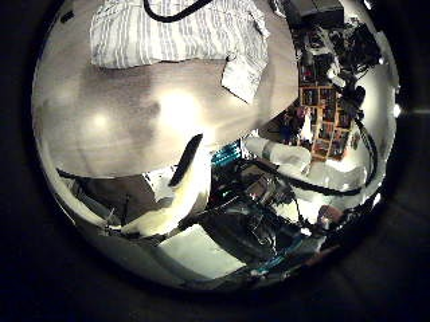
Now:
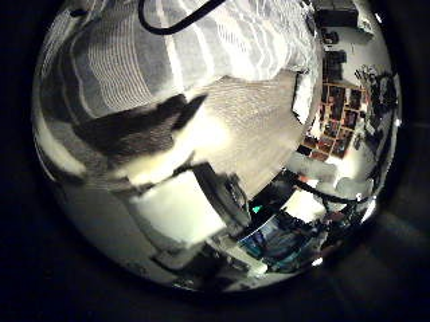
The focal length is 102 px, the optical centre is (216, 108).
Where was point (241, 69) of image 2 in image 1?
[158, 56]
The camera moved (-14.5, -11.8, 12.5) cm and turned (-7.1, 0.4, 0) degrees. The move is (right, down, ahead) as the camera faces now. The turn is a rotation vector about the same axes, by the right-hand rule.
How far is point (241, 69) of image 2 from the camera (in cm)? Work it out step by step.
In image 1: (158, 56)
Lens distortion: too large to triangulate
Depth by eye ≈ 5.2 cm
